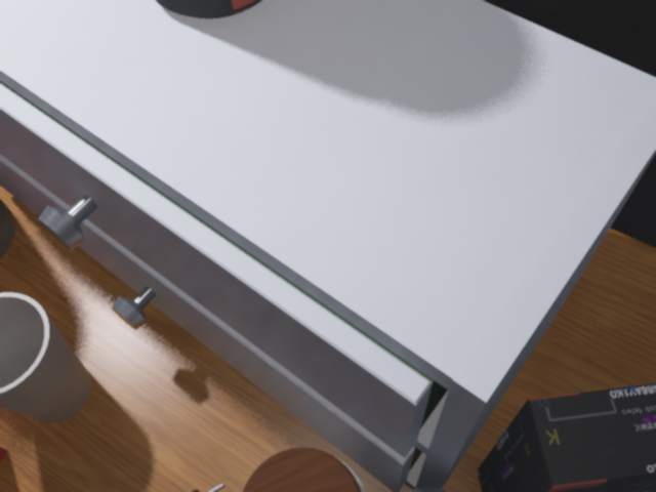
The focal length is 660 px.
Depth-wise, of the surface at column 321, row 152 and the cup at column 51, row 372, the nearer is the surface at column 321, row 152.
Measured point to point, the surface at column 337, row 46 and the cup at column 51, row 372 are 28.7 cm apart.
In this image, the depth of the surface at column 137, row 279 is roughly 48.5 cm.
Checking the surface at column 337, row 46 against the surface at column 257, row 372, the farther from the camera turns out to be the surface at column 257, row 372.
The distance between the lens and the surface at column 270, row 264 is 29.1 cm.
